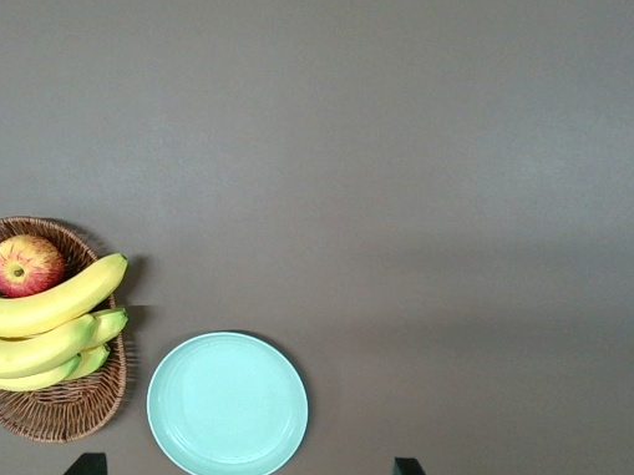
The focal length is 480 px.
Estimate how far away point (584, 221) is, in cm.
55.3
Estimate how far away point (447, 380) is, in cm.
59.6
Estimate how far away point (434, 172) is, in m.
0.551
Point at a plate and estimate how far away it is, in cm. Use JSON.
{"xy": [227, 407], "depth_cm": 61.2}
